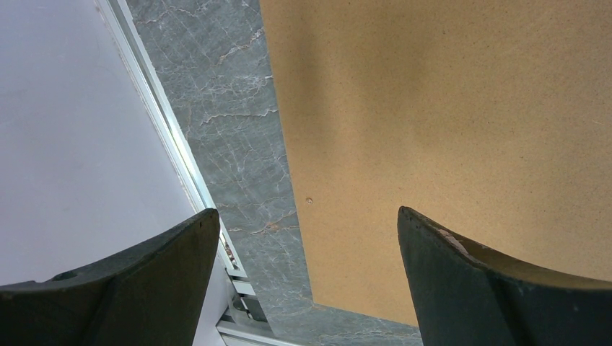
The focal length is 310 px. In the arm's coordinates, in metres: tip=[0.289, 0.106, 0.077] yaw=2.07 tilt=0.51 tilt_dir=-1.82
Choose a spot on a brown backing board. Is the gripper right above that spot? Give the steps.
Brown backing board: at (444, 99)
Going straight down, the gripper lands at: (344, 155)
Gap right in the picture ≈ 0.052 m
Gap up in the picture ≈ 0.042 m
Picture right, in the arm's axes = (cos(yaw), sin(yaw)) = (cos(2.07), sin(2.07)) = (-0.479, 0.878)
Picture up, in the arm's axes = (-sin(yaw), cos(yaw)) = (-0.878, -0.479)
Move = gap right * picture right + gap up * picture up = 0.052 * (-0.479, 0.878) + 0.042 * (-0.878, -0.479) = (-0.062, 0.026) m
Goal = tip + move = (0.289, 0.106) + (-0.062, 0.026) = (0.227, 0.132) m
Distance to move = sqrt((-0.062)^2 + 0.026^2) = 0.067 m
Lined up (within 0.02 m)? 0.067 >= 0.02, so no
